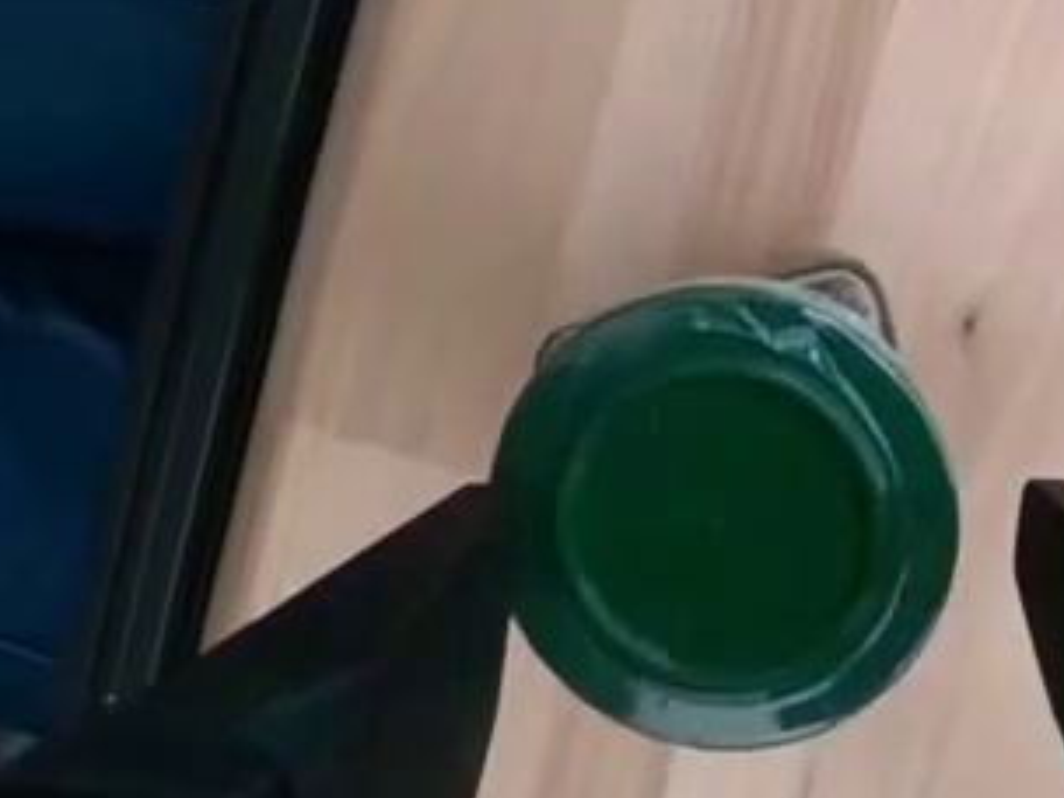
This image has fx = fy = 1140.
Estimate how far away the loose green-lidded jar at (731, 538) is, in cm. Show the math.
True size ≈ 4.3 cm
Opposite edges: (690, 281), (765, 748)
Size in the image = √((765 - 690)² + (748 - 281)²) = 473 px
Depth = focal length · true size / size in the image = 1140 · 4.3 / 473 = 10.4 cm
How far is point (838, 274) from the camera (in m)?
0.206
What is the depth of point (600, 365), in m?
0.101
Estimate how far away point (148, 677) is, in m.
0.224
